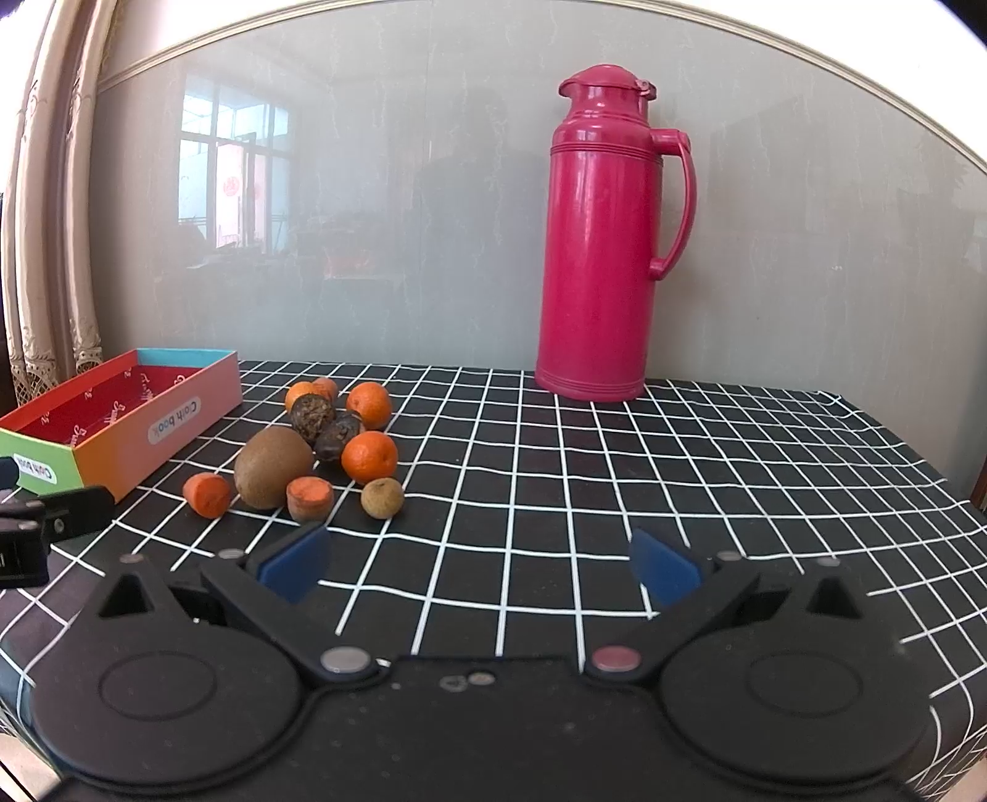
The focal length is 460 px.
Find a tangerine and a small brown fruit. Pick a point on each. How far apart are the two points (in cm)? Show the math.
Tangerine: pixel (371, 452), depth ≈ 31.0 cm
Small brown fruit: pixel (382, 500), depth ≈ 28.0 cm
Offset in the image plane ≈ 3.1 cm
Depth offset = 31.0 - 28.0 = 3.0 cm
Straight-line distance = √(offset in the image plane² + depth offset²) = √(3.1² + 3.0²) = 4.3 cm
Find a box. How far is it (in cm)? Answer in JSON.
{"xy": [97, 441], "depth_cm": 24.1}
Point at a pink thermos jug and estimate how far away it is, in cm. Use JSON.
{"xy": [604, 266], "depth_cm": 45.2}
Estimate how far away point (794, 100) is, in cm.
42.6
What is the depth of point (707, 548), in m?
0.267
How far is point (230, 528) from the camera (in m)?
0.264
